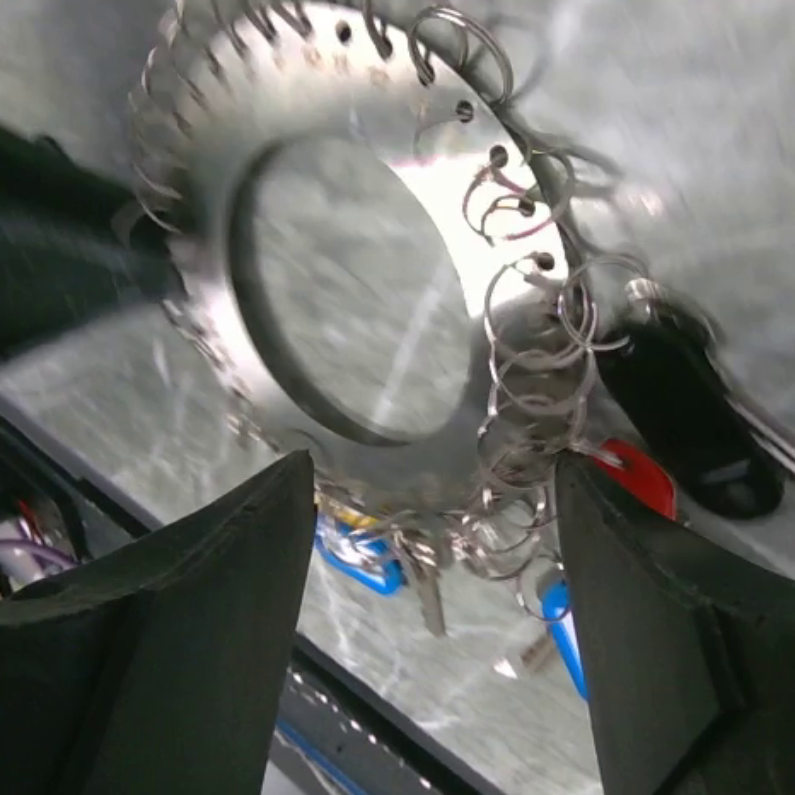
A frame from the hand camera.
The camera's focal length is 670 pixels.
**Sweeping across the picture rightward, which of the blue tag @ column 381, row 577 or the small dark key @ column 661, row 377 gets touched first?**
the blue tag

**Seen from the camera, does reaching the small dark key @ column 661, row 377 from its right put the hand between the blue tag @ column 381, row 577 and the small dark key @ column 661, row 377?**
no

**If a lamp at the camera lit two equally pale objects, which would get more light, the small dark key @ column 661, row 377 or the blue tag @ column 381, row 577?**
the small dark key

